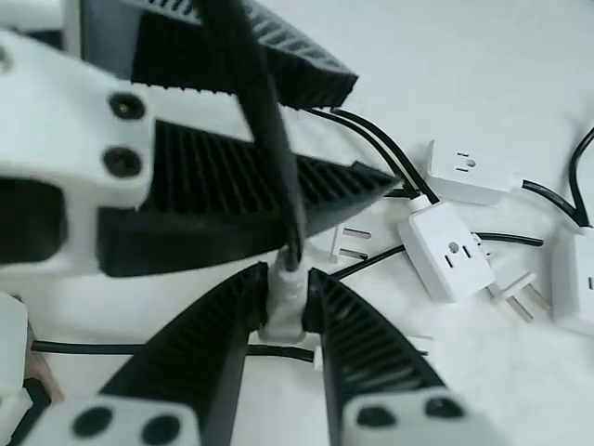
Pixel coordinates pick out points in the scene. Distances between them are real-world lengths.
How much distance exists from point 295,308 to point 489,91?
0.281 m

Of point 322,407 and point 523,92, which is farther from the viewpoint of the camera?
point 523,92

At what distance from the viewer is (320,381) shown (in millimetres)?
208

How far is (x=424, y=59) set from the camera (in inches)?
13.69

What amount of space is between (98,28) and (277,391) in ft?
0.562

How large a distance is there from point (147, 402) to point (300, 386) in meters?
0.141

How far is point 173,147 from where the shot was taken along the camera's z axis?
92 millimetres

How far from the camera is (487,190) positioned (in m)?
0.262

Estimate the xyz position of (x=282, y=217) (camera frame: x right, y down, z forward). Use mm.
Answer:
(-5, -1, 91)

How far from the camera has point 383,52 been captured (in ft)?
1.151

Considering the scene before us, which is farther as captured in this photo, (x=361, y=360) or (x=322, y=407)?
(x=322, y=407)

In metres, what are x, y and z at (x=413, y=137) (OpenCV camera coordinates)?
(0.077, -0.061, 0.299)

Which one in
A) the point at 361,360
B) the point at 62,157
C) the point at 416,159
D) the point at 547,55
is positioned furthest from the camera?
the point at 547,55

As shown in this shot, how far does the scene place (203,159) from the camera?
0.094 m

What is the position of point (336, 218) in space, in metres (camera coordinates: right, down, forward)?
(0.008, -0.001, 0.107)

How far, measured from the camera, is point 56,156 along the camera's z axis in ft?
0.201

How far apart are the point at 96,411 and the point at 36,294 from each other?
18.4 cm

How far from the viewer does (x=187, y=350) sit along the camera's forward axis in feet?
0.316

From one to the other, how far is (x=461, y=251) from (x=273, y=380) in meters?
0.120

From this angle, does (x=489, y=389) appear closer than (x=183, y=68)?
No

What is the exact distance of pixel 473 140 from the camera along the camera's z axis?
0.984 ft

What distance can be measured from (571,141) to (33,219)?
0.339 meters

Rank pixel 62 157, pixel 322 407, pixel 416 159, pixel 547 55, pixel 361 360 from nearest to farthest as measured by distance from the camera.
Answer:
1. pixel 62 157
2. pixel 361 360
3. pixel 322 407
4. pixel 416 159
5. pixel 547 55
